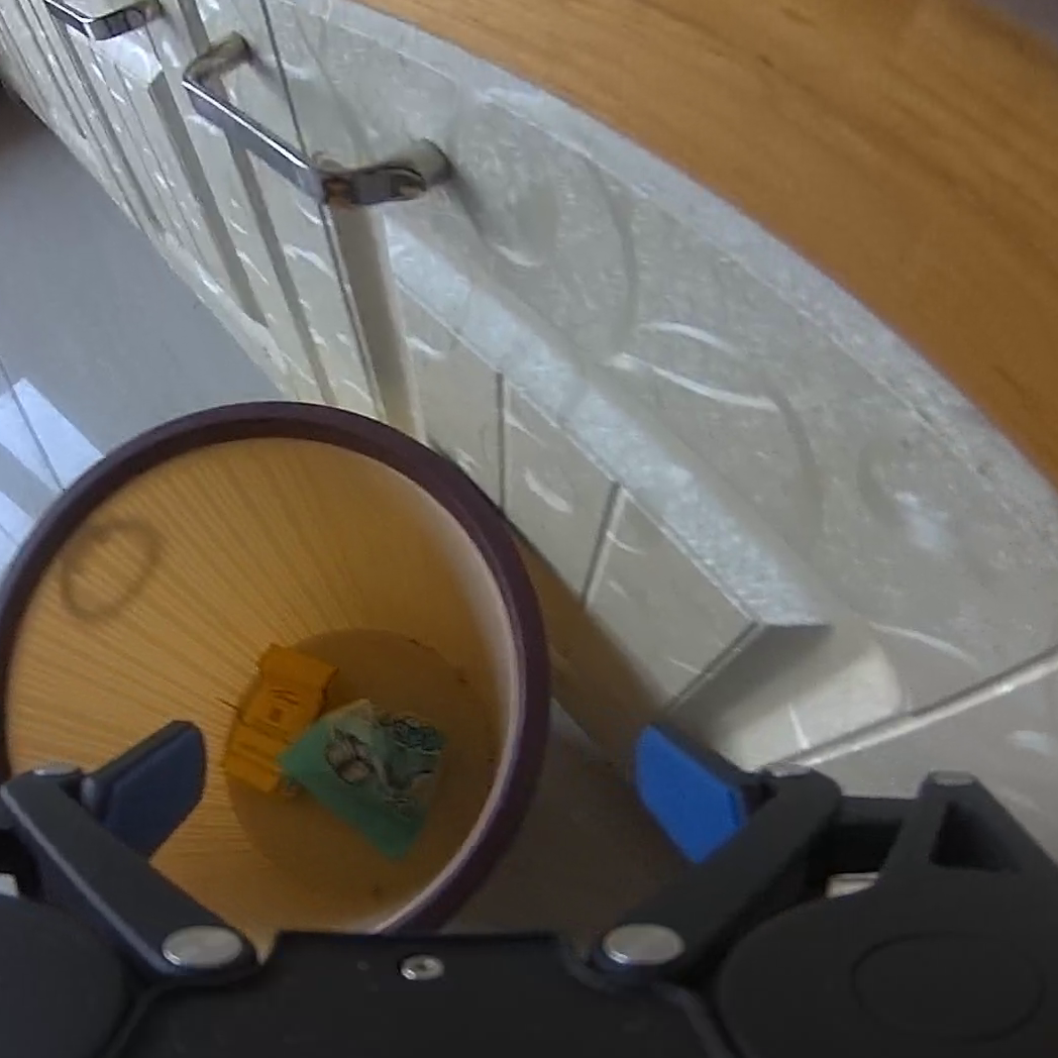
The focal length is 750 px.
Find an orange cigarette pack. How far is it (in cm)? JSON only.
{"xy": [279, 713], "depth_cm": 50.2}
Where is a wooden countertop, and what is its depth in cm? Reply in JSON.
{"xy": [868, 78], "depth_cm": 3.7}
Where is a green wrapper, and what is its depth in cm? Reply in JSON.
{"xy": [366, 769], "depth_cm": 45.5}
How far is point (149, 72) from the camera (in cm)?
28.9
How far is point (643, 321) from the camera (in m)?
0.136
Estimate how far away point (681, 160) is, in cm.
6.4
